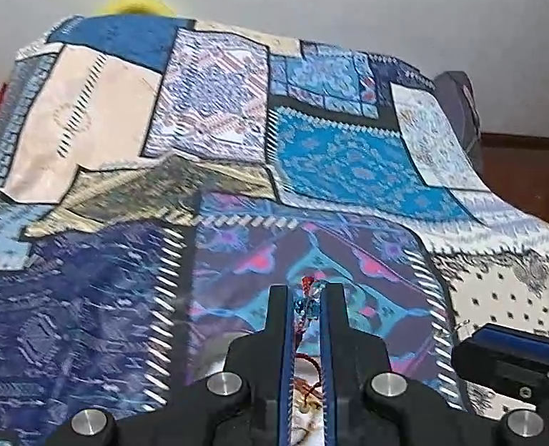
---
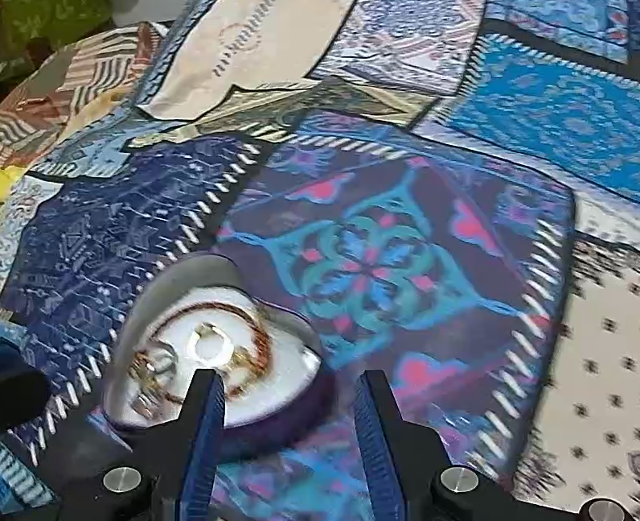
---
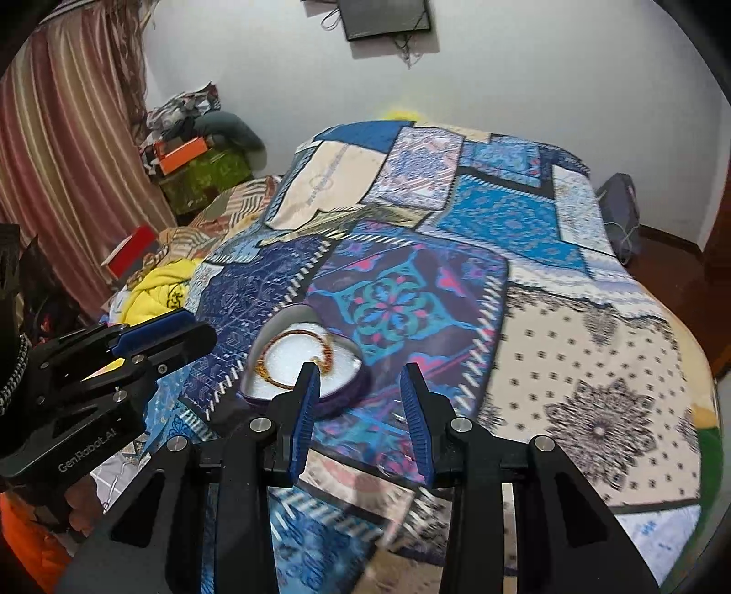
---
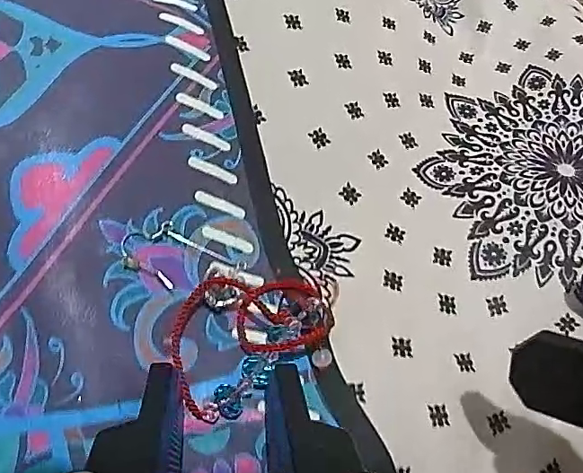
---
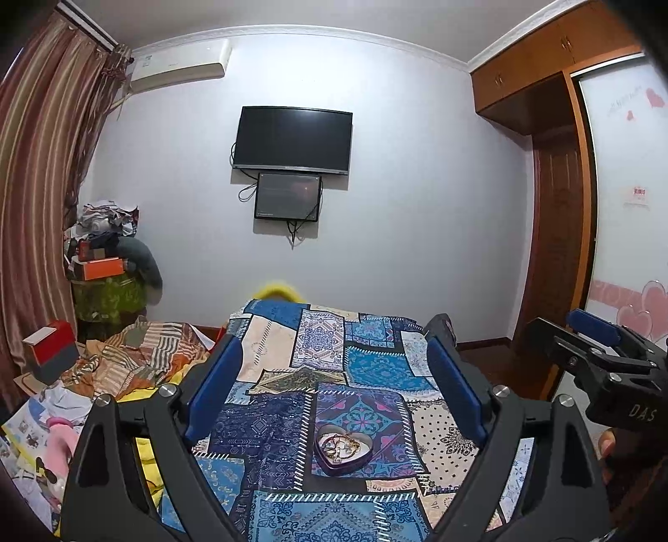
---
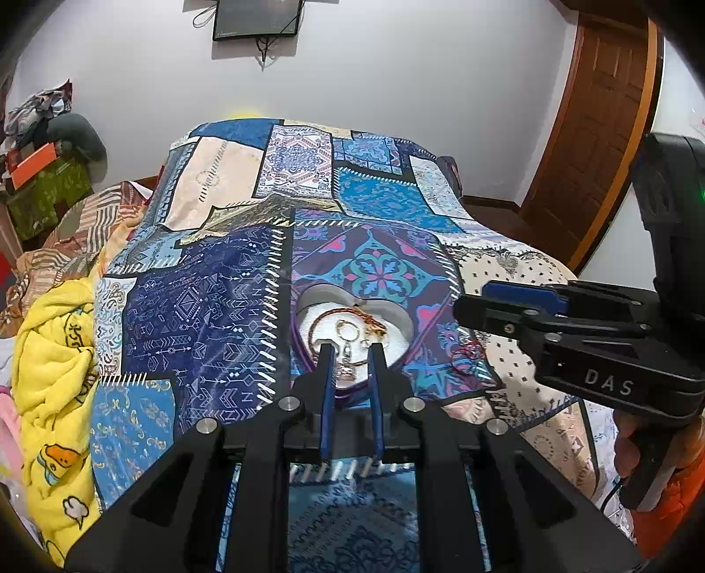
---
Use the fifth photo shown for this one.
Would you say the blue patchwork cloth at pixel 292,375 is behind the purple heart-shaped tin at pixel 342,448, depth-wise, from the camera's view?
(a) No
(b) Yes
b
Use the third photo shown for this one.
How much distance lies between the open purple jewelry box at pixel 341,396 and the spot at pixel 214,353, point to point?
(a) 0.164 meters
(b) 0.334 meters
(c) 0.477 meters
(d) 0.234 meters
a
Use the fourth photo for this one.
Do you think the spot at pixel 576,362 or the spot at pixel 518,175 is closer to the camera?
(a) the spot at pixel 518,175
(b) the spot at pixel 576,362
b
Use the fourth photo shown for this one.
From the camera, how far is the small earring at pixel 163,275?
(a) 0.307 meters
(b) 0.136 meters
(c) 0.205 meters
b
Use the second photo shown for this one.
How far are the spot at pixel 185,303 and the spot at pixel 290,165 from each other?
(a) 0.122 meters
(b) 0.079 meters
a
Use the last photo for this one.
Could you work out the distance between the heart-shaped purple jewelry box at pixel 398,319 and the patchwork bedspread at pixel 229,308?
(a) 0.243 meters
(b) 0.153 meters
b
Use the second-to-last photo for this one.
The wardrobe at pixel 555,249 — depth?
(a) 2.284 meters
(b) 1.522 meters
b
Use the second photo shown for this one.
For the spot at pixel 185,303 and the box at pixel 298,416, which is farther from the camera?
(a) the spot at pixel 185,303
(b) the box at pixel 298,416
a
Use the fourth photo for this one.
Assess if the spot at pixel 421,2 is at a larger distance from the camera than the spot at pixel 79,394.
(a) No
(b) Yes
b
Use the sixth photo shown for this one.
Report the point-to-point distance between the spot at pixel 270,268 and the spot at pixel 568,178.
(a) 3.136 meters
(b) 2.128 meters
b
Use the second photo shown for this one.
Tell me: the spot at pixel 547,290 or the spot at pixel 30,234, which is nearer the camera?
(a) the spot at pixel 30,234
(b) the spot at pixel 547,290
b
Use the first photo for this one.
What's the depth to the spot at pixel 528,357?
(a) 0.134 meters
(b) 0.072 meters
a
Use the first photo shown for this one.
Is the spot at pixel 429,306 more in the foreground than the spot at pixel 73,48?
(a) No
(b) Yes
b
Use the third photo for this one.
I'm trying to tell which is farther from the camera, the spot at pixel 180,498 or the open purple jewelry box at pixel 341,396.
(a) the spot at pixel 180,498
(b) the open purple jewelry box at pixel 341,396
b
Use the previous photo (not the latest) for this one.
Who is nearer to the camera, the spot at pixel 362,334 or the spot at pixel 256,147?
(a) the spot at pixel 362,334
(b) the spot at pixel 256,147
a
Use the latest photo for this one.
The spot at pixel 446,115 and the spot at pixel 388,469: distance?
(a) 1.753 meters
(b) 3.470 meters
a
